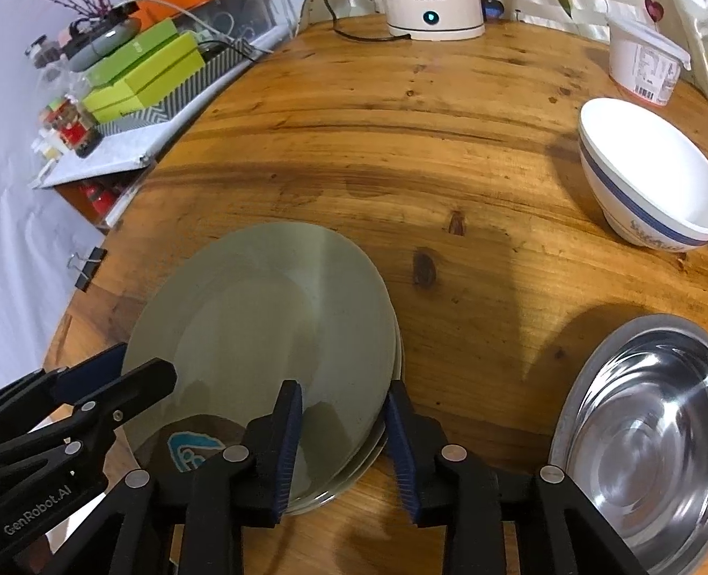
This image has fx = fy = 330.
Seen from the camera, the point at (333, 331) lies at a depth of 14 centimetres.
The camera's distance to the point at (256, 356) comes out to 15 centimetres.
The scene depth at the point at (368, 522) is 12 centimetres.
